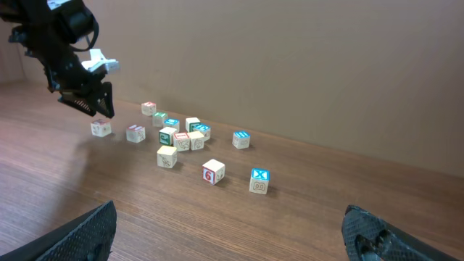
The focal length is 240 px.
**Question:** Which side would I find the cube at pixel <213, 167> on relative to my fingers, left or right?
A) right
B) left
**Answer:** B

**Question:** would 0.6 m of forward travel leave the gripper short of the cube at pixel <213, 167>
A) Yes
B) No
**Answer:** B

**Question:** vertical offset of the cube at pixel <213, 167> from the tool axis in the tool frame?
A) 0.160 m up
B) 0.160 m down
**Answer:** B

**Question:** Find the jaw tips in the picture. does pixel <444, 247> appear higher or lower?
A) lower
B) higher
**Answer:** A

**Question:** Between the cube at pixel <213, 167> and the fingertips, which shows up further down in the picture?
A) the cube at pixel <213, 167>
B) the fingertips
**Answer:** B

